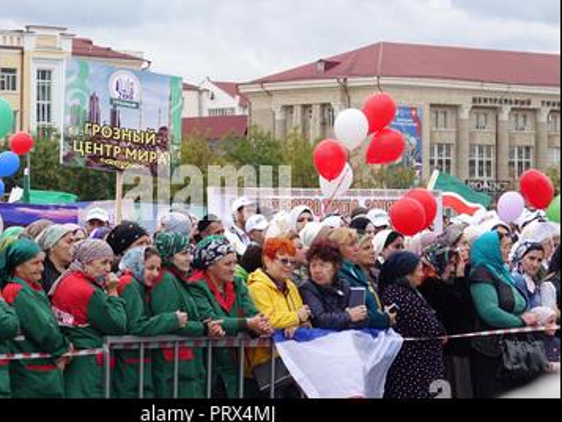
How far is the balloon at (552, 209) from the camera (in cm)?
1119.5
